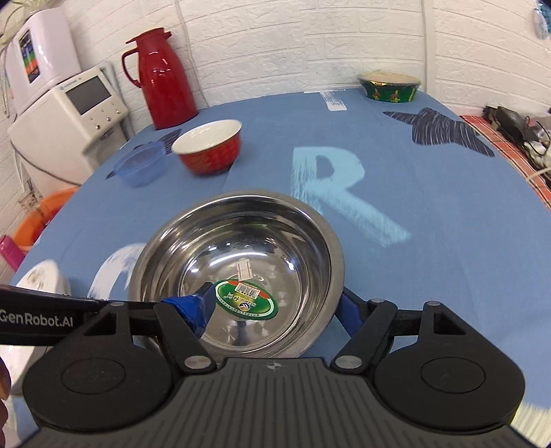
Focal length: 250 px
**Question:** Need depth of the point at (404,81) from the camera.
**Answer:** 47.1 centimeters

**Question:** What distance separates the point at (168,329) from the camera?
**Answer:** 7.1 centimeters

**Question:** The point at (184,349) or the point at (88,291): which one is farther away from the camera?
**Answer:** The point at (88,291)

